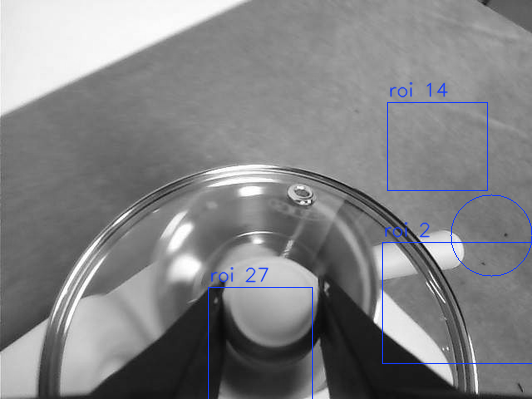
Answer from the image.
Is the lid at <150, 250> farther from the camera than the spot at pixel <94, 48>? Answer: Nope.
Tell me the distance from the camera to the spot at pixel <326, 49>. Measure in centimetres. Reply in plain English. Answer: I'd estimate 57 centimeters.
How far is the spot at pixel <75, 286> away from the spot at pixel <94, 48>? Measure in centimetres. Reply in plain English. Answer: Roughly 46 centimeters in a straight line.
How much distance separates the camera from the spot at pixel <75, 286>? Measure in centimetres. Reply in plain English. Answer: About 15 centimeters.
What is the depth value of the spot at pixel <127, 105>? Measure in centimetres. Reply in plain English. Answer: That's 50 centimeters.
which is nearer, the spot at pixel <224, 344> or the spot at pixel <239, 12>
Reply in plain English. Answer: The spot at pixel <224, 344> sits closer.
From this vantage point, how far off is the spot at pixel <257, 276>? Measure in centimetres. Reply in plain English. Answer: Looks like 11 centimeters.
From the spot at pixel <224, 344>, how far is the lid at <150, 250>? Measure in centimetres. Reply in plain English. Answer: Straight line: 7 centimeters.
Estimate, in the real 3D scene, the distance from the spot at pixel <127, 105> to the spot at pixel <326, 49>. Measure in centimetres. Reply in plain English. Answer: About 30 centimeters apart.
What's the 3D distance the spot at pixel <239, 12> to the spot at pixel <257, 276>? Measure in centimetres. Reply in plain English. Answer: Looks like 59 centimeters.
